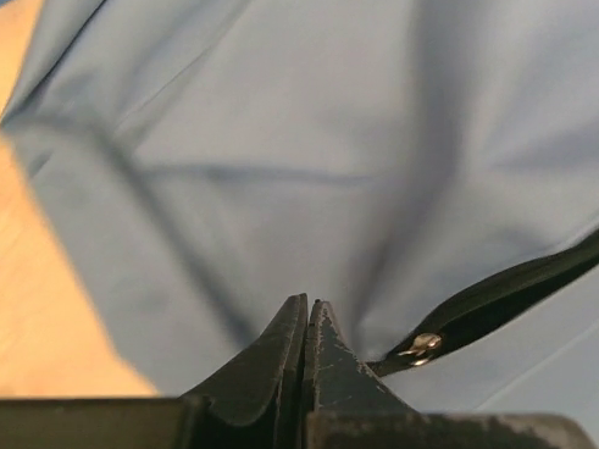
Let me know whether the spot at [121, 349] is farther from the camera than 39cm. no
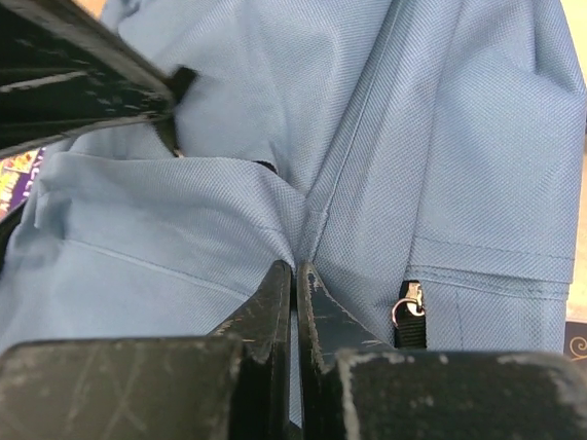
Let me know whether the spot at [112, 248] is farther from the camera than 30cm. no
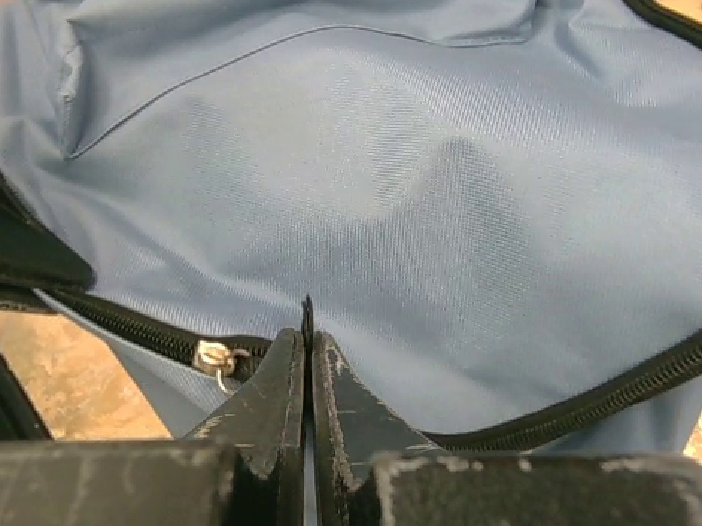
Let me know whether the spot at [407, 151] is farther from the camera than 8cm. yes
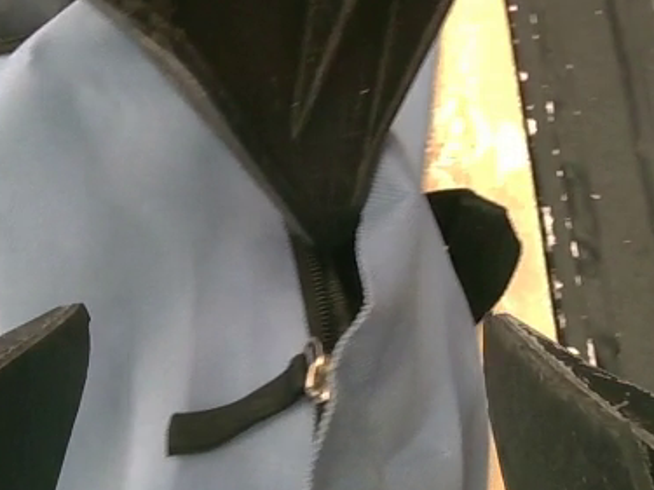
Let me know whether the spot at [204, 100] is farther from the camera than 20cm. no
